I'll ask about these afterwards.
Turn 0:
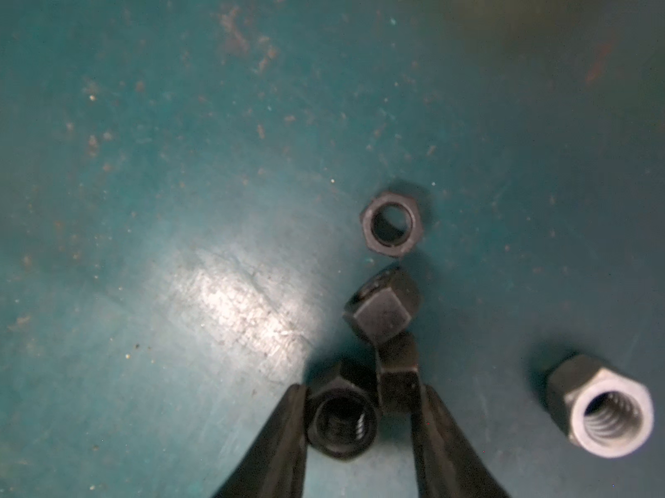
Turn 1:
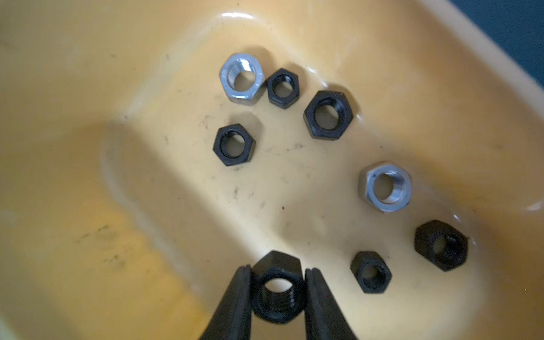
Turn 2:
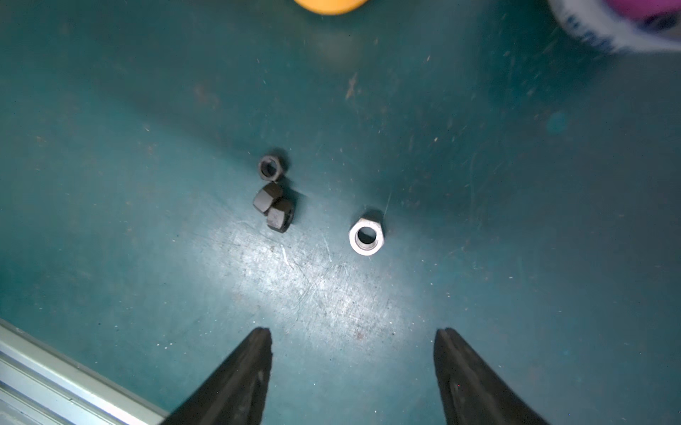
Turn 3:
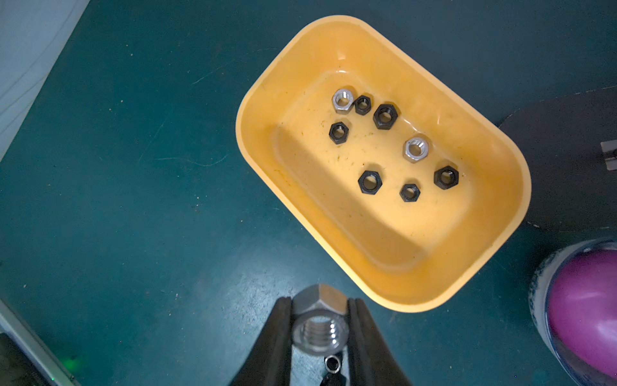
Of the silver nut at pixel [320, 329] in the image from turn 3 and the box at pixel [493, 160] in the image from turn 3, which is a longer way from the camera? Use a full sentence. Comparing how far the silver nut at pixel [320, 329] in the image from turn 3 and the box at pixel [493, 160] in the image from turn 3 are from the camera, the farther is the box.
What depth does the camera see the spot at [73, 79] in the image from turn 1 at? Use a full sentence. In camera coordinates, the spot at [73, 79] in the image from turn 1 has a depth of 0.095m.
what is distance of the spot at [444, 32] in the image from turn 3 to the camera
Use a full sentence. The spot at [444, 32] in the image from turn 3 has a depth from the camera of 0.259m.
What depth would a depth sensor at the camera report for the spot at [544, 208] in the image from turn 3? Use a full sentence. Measured from the camera, the spot at [544, 208] in the image from turn 3 is 0.202m away.
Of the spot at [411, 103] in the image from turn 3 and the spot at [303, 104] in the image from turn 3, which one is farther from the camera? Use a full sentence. Between the spot at [303, 104] in the image from turn 3 and the spot at [411, 103] in the image from turn 3, the greater distance from the camera belongs to the spot at [303, 104] in the image from turn 3.
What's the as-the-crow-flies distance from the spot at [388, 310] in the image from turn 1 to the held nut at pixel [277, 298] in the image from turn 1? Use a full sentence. The straight-line distance between the spot at [388, 310] in the image from turn 1 and the held nut at pixel [277, 298] in the image from turn 1 is 0.076m.
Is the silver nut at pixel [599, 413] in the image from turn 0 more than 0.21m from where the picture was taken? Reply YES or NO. NO.
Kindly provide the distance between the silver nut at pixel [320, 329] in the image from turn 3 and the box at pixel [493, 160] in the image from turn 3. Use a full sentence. The real-world distance between the silver nut at pixel [320, 329] in the image from turn 3 and the box at pixel [493, 160] in the image from turn 3 is approximately 0.207m.
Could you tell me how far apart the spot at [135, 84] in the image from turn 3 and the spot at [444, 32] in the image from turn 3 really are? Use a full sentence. The distance from the spot at [135, 84] in the image from turn 3 to the spot at [444, 32] in the image from turn 3 is 0.430m.
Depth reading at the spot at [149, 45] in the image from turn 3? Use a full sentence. The depth of the spot at [149, 45] in the image from turn 3 is 0.328m.
